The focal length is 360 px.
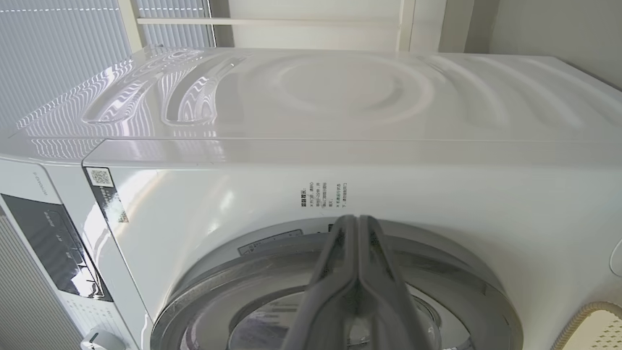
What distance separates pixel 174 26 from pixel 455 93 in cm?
91.4

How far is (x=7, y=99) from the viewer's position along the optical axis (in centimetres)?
122.0

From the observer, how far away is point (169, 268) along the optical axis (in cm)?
39.5

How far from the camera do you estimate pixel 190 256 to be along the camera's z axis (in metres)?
0.387

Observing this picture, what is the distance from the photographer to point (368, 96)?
41.0 cm

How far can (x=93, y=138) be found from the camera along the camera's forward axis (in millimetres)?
359

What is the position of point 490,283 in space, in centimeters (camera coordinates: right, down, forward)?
(18.1, 11.0, 34.1)

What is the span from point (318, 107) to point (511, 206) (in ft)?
0.736

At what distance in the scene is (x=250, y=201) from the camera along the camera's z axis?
349mm

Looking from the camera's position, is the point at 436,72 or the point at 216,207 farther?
the point at 436,72

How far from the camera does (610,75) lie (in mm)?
504

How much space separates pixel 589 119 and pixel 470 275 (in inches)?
9.03

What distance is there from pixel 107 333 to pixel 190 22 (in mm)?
854

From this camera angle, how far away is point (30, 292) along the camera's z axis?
5.491ft

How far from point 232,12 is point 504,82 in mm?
828

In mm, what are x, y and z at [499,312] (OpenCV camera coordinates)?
(201, 148, 360)

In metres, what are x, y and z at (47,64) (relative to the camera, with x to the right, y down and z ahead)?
(-0.812, -0.340, 1.148)

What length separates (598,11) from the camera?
52.9 cm

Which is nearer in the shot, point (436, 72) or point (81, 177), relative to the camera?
point (81, 177)

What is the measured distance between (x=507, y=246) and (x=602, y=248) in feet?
0.373

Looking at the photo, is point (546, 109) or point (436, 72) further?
point (436, 72)
